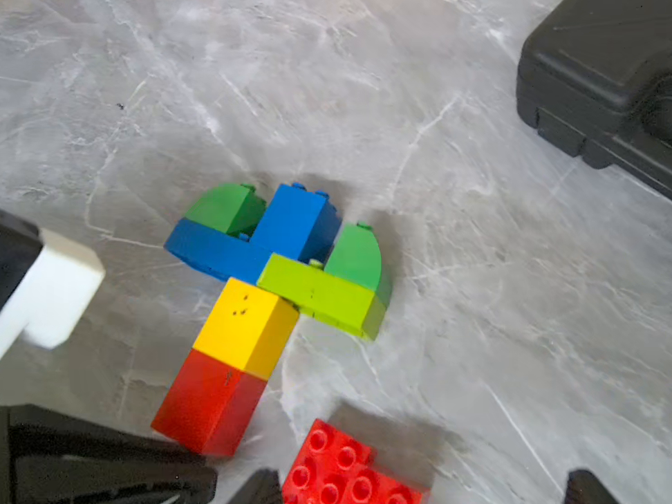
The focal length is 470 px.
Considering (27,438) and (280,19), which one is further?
(280,19)

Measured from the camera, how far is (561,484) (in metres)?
0.212

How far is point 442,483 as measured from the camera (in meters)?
0.229

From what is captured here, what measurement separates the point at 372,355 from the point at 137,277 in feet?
0.532

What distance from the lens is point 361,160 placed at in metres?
0.313

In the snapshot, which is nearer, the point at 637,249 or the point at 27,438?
the point at 27,438

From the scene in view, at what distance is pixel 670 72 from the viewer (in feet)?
0.674

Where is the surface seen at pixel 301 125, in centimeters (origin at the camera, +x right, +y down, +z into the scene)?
(-2.2, -8.4, 33.9)

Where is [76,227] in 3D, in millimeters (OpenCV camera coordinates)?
(-172, -17, 356)

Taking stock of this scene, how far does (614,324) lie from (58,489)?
24.8 cm

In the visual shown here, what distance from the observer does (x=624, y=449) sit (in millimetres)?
209

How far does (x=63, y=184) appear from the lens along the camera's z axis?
375 mm

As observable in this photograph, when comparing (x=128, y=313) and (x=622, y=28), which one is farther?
(x=128, y=313)

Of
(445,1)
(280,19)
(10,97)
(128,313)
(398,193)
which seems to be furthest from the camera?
(10,97)

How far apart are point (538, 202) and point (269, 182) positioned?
176 mm

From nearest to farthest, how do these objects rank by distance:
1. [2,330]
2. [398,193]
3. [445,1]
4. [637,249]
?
[2,330] < [637,249] < [398,193] < [445,1]

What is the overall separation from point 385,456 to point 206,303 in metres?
0.138

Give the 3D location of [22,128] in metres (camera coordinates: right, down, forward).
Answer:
(-0.238, -0.091, 0.411)

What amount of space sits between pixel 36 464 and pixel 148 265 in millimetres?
152

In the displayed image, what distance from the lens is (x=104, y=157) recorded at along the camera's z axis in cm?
37.6

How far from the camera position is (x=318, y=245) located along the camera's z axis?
0.902 ft

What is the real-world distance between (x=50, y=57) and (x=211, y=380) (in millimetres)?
334

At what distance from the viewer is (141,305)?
31.8 centimetres
